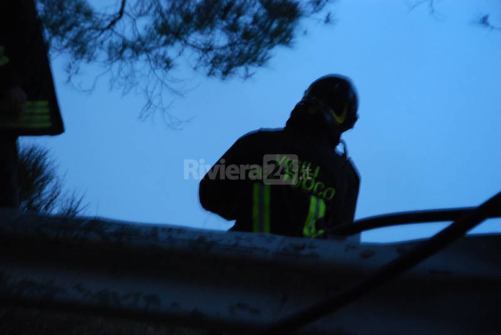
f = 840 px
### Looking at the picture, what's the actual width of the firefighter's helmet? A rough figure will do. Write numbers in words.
Twenty-seven centimetres.

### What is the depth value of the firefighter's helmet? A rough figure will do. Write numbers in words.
Three hundred eighty-three centimetres.

